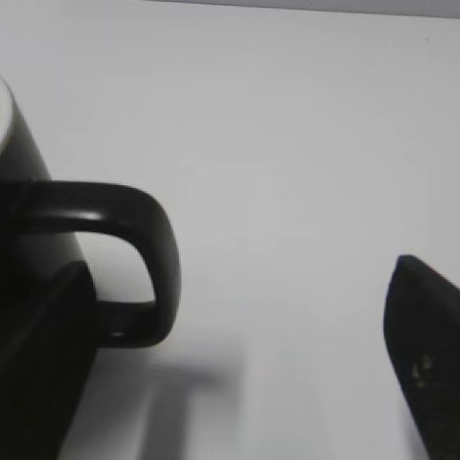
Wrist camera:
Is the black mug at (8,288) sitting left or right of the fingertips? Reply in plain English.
Left for the black mug at (8,288).

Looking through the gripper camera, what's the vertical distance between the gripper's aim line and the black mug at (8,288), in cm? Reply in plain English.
Moving 0.9 centimetres up aligns it.

